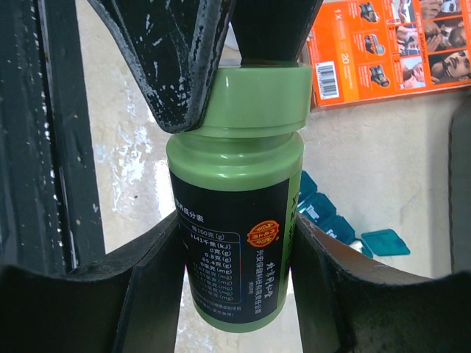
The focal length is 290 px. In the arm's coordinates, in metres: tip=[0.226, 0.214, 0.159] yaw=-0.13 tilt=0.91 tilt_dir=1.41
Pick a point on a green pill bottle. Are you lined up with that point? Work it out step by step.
Green pill bottle: at (234, 167)
Where the gripper would land if it went straight down: (238, 215)
Error right in the image ≈ -0.003 m
Error up in the image ≈ 0.020 m
Image right, in the arm's axes = (cos(yaw), sin(yaw)) = (cos(-0.13), sin(-0.13)) = (0.992, -0.130)
Image up, in the arm's axes = (-sin(yaw), cos(yaw)) = (0.130, 0.992)
Move = error right * image right + error up * image up = -0.003 * (0.992, -0.130) + 0.020 * (0.130, 0.992) = (0.000, 0.020) m
Target = tip + move = (0.226, 0.214) + (0.000, 0.020) = (0.226, 0.234) m
Distance to move = sqrt(0.000^2 + 0.020^2) = 0.02000 m
Lined up (within 0.02 m)? 0.02000 >= 0.02, so no
